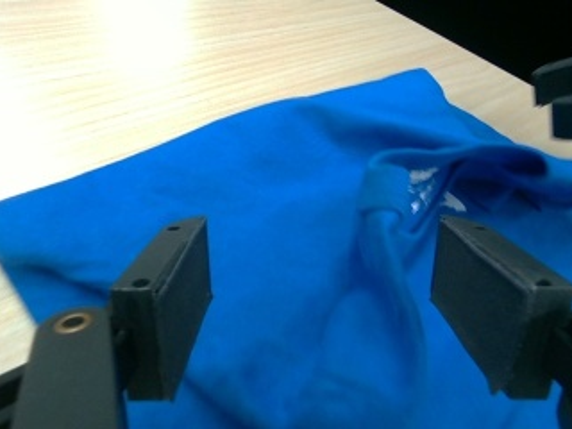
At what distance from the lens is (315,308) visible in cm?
16.9

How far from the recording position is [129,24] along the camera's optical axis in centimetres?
31.5

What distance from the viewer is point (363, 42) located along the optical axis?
15.13 inches

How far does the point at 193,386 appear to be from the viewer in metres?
0.139

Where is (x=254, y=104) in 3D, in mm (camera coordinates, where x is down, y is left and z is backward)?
(-77, 22, -271)

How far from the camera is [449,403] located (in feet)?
0.497

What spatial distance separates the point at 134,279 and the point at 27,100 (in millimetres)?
215

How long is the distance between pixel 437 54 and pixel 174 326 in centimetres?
41.7

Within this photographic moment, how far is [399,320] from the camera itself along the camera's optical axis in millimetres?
168

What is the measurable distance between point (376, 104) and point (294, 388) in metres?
0.203

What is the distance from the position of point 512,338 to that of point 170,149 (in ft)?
0.602

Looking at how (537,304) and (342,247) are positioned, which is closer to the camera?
(537,304)

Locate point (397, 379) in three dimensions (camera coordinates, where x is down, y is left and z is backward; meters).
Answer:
(0.066, -0.044, -0.153)

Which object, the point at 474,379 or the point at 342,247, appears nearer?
the point at 474,379

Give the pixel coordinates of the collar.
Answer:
[381,188]

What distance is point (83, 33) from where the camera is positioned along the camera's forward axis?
29.0 centimetres

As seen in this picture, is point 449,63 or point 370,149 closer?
point 370,149

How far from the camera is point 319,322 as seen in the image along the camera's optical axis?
6.49 inches
